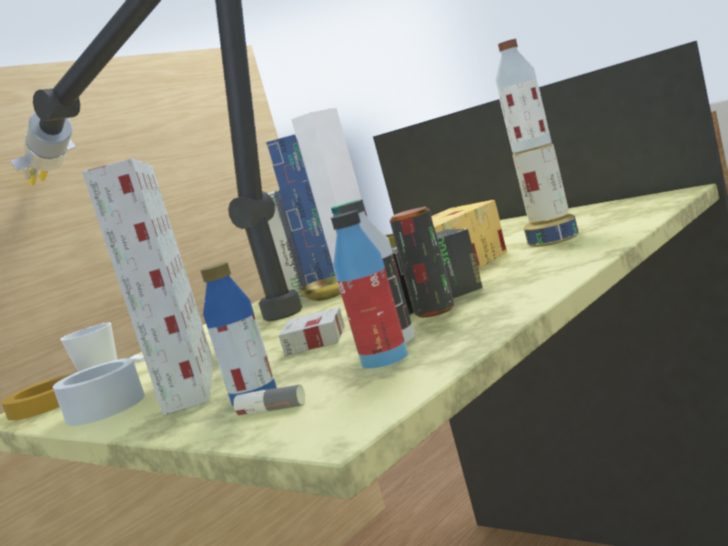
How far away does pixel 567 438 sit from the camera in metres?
1.69

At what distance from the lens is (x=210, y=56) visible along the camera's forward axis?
73.37 inches

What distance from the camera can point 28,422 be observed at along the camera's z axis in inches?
38.39

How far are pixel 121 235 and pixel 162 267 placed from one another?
5.5 cm

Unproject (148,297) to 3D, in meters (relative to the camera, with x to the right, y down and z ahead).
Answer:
(-0.235, 0.026, 0.811)

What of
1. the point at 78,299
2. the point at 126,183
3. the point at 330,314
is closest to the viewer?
the point at 126,183

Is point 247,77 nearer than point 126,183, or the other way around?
point 126,183

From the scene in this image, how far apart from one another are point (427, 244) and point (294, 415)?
311 millimetres

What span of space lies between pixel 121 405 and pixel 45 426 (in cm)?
11.5

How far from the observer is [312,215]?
1.33 m

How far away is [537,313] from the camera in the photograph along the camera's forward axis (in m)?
0.82

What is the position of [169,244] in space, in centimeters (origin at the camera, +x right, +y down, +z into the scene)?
(-23.9, -3.5, 91.3)

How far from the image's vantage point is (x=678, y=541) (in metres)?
1.59

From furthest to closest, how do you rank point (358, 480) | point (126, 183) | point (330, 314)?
1. point (330, 314)
2. point (126, 183)
3. point (358, 480)

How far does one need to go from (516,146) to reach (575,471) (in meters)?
0.87

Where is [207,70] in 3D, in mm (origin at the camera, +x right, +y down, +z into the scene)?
(-389, -505, 1853)

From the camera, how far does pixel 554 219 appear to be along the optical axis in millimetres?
1194

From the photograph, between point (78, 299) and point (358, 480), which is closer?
point (358, 480)

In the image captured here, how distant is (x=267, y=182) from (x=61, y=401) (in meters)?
1.14

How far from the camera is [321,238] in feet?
4.38

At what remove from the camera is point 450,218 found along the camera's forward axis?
1.13 metres

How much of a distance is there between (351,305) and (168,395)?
233 mm
